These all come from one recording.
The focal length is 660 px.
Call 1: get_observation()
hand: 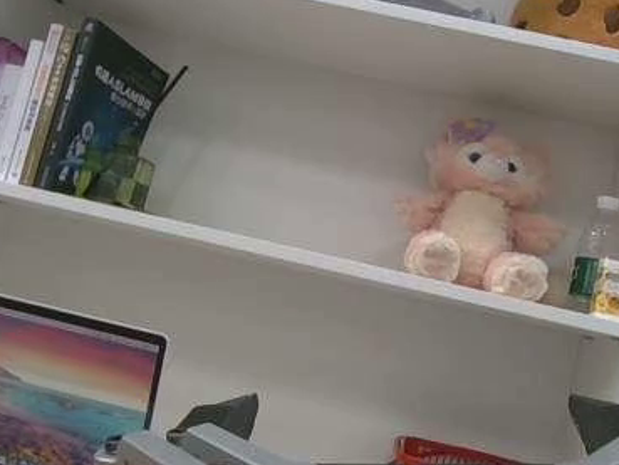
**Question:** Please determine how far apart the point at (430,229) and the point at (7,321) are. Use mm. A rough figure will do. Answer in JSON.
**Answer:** {"answer_mm": 544}

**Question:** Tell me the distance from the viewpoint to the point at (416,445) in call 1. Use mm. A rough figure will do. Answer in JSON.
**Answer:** {"answer_mm": 993}

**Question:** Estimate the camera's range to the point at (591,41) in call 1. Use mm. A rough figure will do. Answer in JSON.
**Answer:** {"answer_mm": 894}

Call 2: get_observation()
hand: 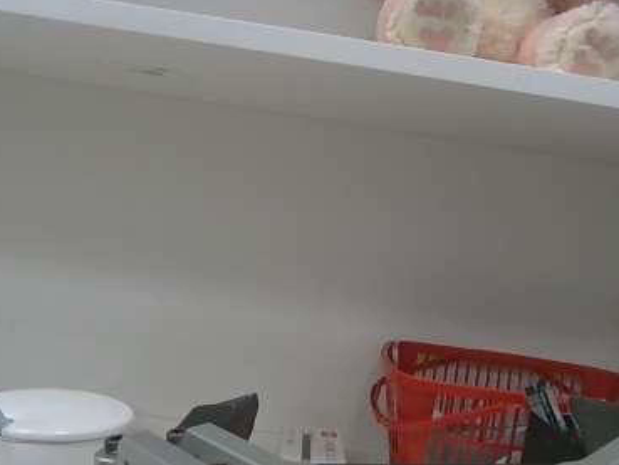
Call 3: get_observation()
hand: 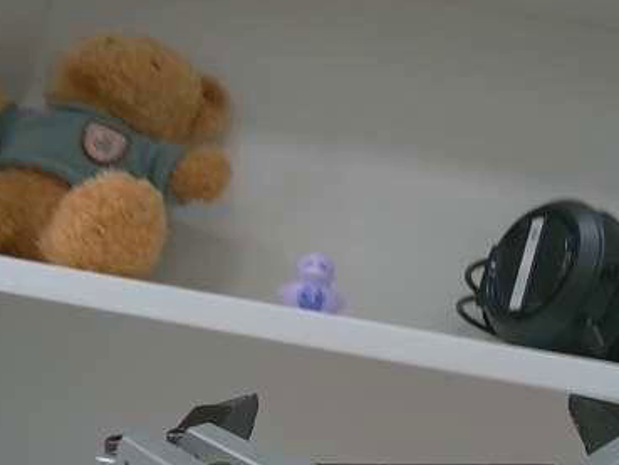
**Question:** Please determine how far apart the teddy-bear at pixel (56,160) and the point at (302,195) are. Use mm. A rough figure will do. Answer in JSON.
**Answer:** {"answer_mm": 208}

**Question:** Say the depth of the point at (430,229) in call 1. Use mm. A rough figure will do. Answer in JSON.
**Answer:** {"answer_mm": 936}

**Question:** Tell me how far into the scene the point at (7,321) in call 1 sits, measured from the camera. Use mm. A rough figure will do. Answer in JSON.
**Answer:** {"answer_mm": 744}

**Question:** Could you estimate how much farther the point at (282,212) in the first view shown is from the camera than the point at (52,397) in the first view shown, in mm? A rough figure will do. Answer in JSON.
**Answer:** {"answer_mm": 350}

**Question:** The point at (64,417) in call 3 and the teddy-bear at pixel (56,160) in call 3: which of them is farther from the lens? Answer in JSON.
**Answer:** {"answer": "point at (64,417) in call 3"}

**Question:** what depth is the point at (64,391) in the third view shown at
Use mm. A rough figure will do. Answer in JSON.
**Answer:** {"answer_mm": 593}

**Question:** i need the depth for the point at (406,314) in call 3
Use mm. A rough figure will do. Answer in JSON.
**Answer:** {"answer_mm": 572}

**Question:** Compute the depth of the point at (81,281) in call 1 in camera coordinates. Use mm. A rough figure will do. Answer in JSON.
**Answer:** {"answer_mm": 1119}

